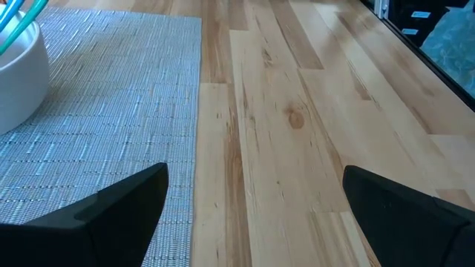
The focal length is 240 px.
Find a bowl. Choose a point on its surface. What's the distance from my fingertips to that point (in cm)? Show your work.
Where the fingertips would meet: pixel (261, 178), depth: about 11.0 cm
Bowl: pixel (24, 60), depth: about 17.9 cm
Forward = object depth - fingertip depth = 17.9 - 11.0 = 6.9 cm
Right of the fingertips: about -17.2 cm
Down from the fingertips: about -7.6 cm
Total distance = sqrt(forward^2 + right^2 + down^2) = sqrt(6.9^2 + (-17.2)^2 + (-7.6)^2) = 20.0 cm
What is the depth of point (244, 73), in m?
0.317
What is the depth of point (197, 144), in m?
0.231
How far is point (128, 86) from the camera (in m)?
0.274
